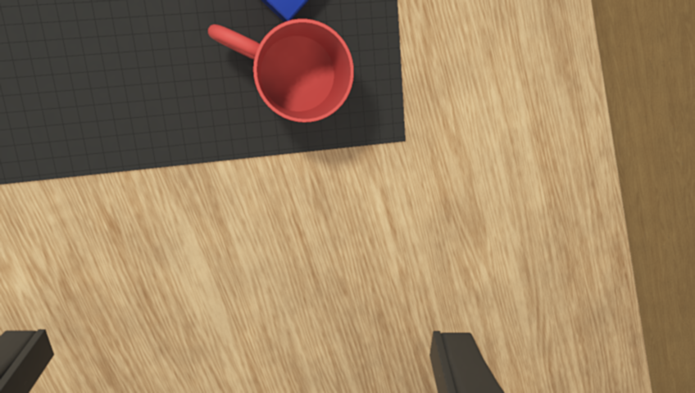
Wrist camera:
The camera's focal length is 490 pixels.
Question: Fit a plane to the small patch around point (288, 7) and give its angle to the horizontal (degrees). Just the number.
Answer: 0

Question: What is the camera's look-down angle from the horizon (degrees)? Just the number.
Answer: 74

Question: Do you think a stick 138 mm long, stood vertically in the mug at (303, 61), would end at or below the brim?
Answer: No.

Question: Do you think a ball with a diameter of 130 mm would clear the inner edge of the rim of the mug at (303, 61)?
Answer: No.

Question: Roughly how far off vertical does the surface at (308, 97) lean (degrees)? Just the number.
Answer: 90

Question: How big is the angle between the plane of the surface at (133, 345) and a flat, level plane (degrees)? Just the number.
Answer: 0

